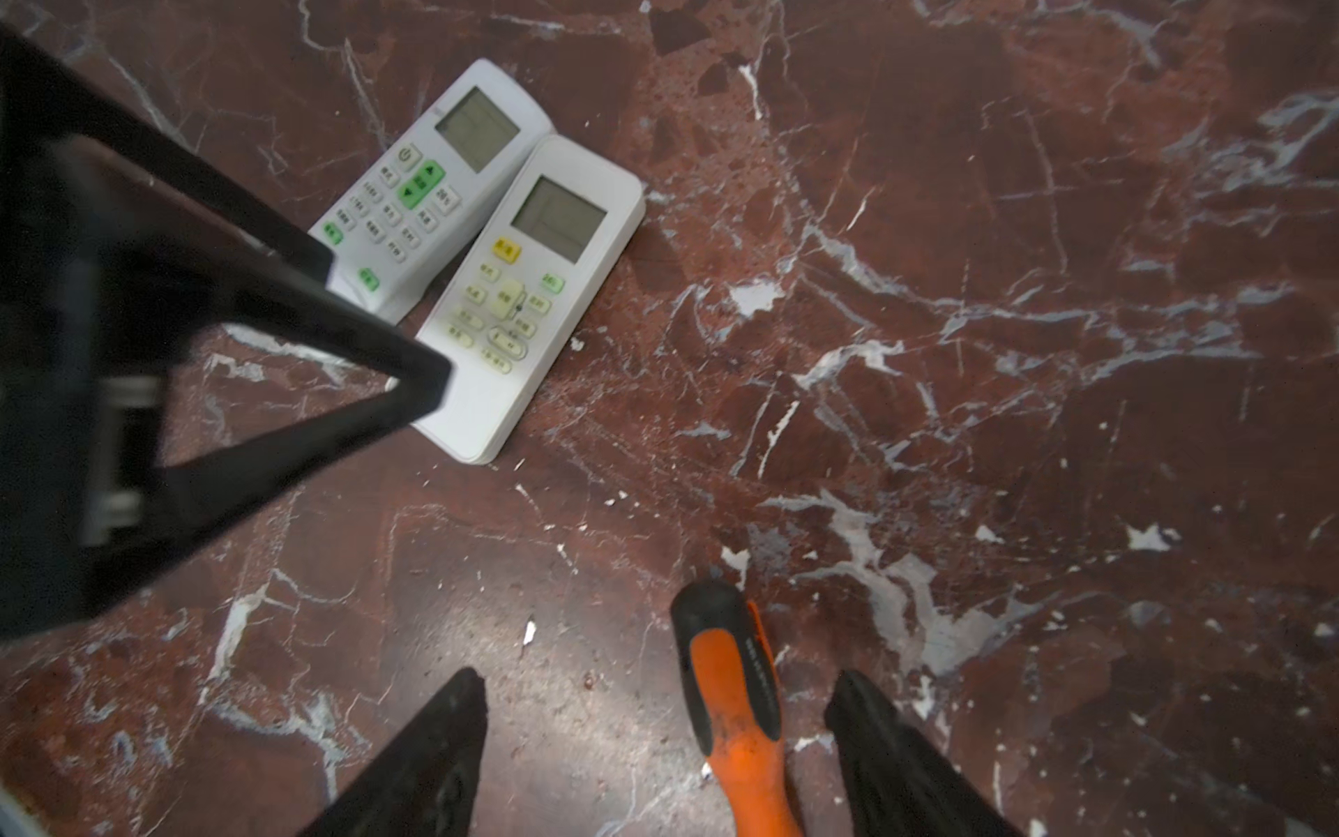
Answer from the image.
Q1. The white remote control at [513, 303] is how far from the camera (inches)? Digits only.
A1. 7.8

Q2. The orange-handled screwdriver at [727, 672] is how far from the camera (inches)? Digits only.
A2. 5.8

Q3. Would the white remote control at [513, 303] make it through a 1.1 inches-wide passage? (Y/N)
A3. N

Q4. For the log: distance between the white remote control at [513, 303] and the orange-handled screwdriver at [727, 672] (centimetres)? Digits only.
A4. 15.3

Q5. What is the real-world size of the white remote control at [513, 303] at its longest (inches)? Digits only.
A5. 5.2

